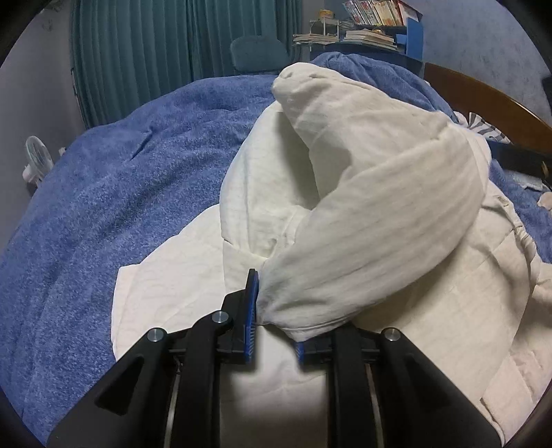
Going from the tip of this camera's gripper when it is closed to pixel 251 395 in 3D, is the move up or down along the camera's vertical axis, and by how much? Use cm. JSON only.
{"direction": "down", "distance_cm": 5.3}

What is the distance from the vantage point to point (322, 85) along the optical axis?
0.371ft

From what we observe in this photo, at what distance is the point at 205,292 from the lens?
0.423 ft

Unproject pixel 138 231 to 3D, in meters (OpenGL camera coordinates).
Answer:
(-0.151, -0.006, -0.203)

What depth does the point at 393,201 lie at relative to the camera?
73mm

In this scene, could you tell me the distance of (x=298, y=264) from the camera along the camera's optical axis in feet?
0.265

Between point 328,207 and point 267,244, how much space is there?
58 millimetres

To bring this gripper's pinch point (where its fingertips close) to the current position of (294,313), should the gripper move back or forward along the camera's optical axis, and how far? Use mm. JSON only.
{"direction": "back", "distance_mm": 52}

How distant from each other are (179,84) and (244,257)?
6.424 ft

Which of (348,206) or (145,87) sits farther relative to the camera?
(145,87)

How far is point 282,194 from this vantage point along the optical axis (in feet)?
0.477

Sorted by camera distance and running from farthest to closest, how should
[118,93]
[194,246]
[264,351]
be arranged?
[118,93], [194,246], [264,351]

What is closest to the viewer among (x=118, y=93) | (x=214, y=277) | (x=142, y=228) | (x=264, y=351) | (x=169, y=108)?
(x=264, y=351)

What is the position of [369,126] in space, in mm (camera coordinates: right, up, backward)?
(50, 52, -95)

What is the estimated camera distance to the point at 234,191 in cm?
15.2

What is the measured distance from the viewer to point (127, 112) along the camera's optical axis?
135.9 centimetres

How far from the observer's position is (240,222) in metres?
0.143

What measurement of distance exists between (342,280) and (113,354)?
0.183 meters

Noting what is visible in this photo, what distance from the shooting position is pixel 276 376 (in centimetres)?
9.1

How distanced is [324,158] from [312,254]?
0.063 m

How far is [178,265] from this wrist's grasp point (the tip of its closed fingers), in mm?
75

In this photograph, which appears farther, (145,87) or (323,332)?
(145,87)

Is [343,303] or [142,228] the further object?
[142,228]

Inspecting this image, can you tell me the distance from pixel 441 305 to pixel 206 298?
15.2 cm

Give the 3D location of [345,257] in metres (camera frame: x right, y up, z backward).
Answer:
(0.026, -0.012, -0.075)

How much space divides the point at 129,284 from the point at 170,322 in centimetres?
6.0

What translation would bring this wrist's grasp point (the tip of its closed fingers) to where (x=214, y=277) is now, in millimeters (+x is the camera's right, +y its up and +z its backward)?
(-41, 0, -7)
